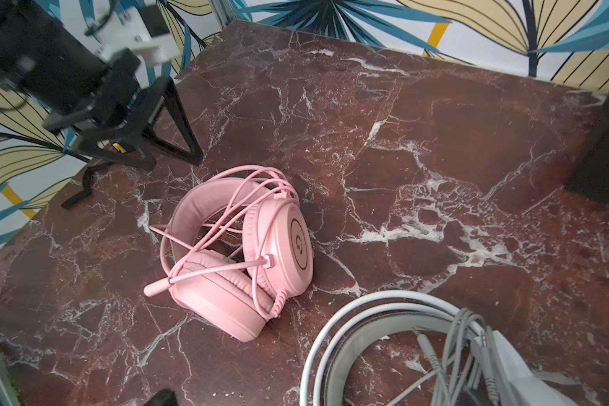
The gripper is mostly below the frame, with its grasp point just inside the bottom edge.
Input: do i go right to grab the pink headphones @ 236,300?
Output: no
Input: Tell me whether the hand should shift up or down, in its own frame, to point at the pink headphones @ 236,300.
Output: In the gripper's own frame, the vertical direction toward the pink headphones @ 236,300 is down.
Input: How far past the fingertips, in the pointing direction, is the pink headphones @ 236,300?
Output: The forward distance from the fingertips along the gripper's pointing direction to the pink headphones @ 236,300 is 14.8 cm.
